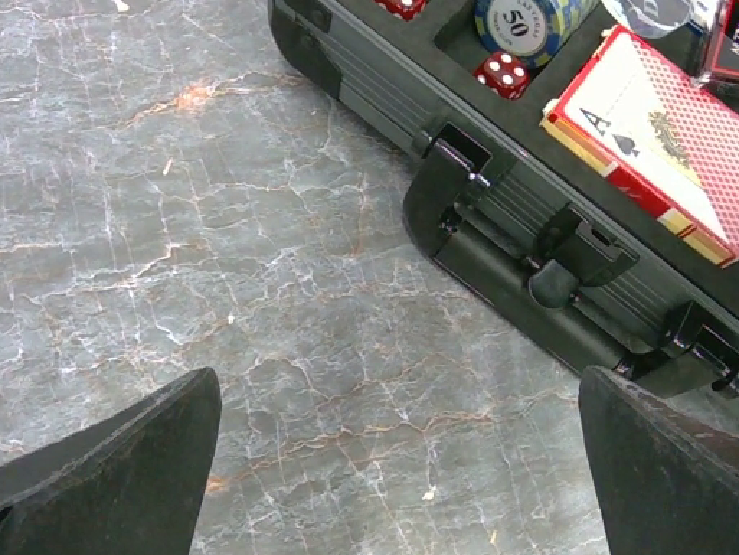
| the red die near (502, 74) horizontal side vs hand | right |
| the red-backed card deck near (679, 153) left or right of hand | right |
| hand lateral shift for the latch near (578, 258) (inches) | 3 to the right |
